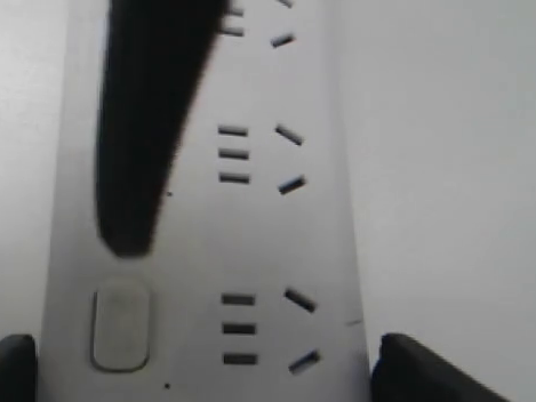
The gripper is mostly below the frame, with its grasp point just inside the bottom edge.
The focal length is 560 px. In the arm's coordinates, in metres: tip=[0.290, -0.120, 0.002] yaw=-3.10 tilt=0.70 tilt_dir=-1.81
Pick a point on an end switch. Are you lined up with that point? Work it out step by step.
End switch: at (120, 329)
Going straight down, the gripper lands at: (211, 398)
Gap right in the picture: about -0.020 m
Gap up in the picture: about 0.013 m
Picture right, in the arm's axes = (cos(yaw), sin(yaw)) = (cos(-3.10), sin(-3.10)) = (-0.999, -0.042)
Picture up, in the arm's axes = (-sin(yaw), cos(yaw)) = (0.042, -0.999)
Move = gap right * picture right + gap up * picture up = -0.020 * (-0.999, -0.042) + 0.013 * (0.042, -0.999) = (0.021, -0.012) m
Target = tip + move = (0.290, -0.120) + (0.021, -0.012) = (0.311, -0.132) m
Distance to move = sqrt(0.021^2 + (-0.012)^2) = 0.024 m
Lined up (within 0.02 m)? 0.024 >= 0.02, so no
